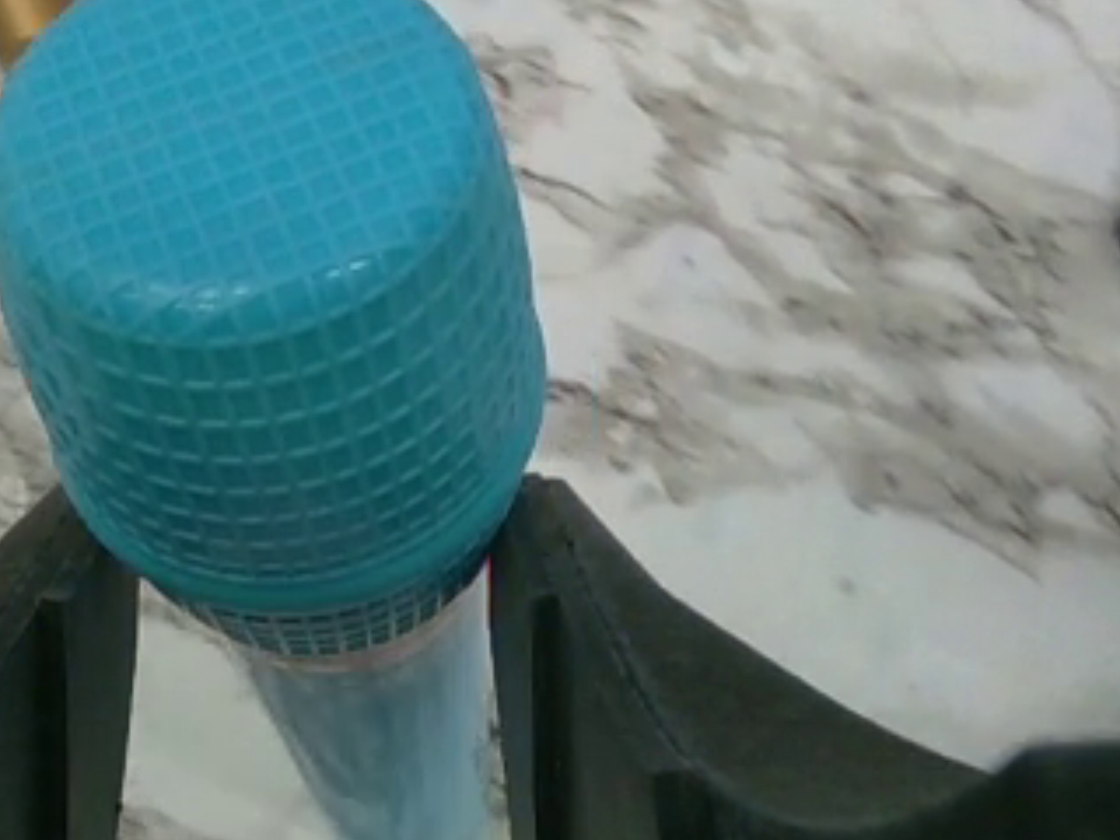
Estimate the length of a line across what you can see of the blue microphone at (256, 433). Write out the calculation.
Physical size: about 4.0 cm
Opposite edges: (68, 496), (540, 339)
Size in pixels = sqrt((540 - 68)^2 + (496 - 339)^2) = 497 px
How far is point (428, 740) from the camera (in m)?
0.18
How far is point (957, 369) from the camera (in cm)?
34.8
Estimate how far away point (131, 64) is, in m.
0.10
